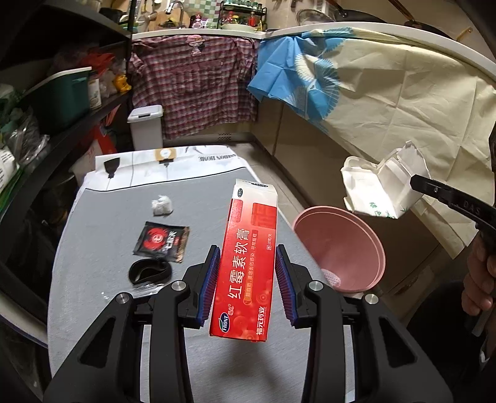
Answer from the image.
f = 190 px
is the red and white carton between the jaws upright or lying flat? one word Upright
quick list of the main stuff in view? A red and white carton, a small dark packet, a white crumpled wad, a black ring-like item, a grey-topped table, a pink bin, checked and blue-and-cream cloths, and shelves on the left.
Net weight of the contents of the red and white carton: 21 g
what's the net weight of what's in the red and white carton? 21 g
Hey, how wide's the red ointment box at (246,263)? Use a full sentence. Side to side, the width of the red ointment box at (246,263) is about 3.2 centimetres.
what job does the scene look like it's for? Looks like clearing small bits of rubbish off the table and into a bin.
